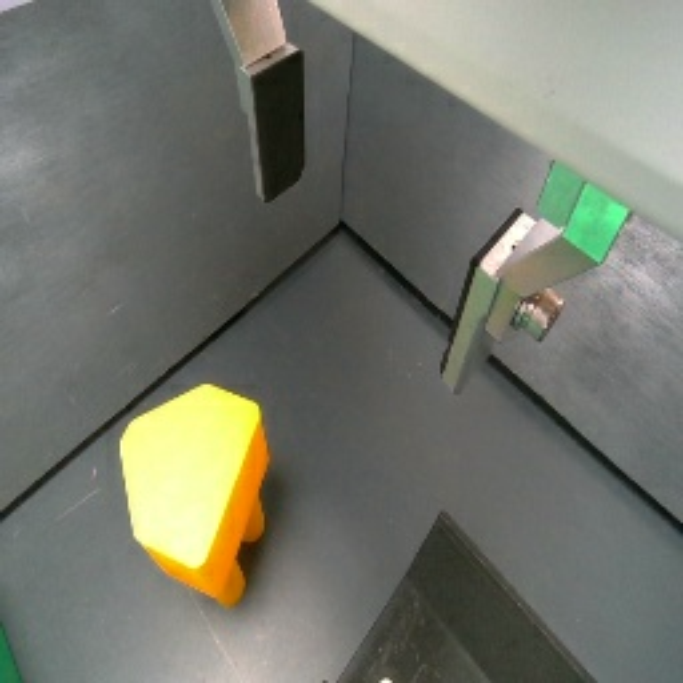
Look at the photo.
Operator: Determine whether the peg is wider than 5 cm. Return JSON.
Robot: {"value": true}
